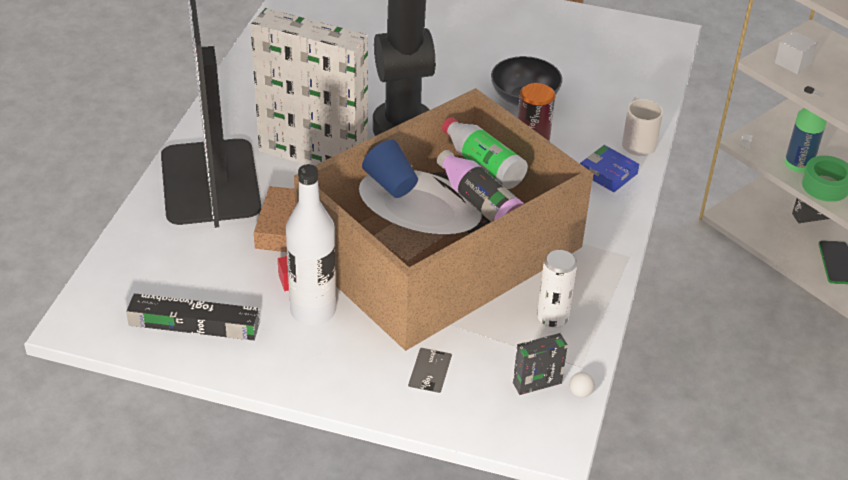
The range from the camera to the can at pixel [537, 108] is 2.47 m.
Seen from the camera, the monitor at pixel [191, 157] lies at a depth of 2.49 m.
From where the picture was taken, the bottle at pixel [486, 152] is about 2.27 m away.
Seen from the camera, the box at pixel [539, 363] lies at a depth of 2.07 m.
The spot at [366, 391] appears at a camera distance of 2.10 m.
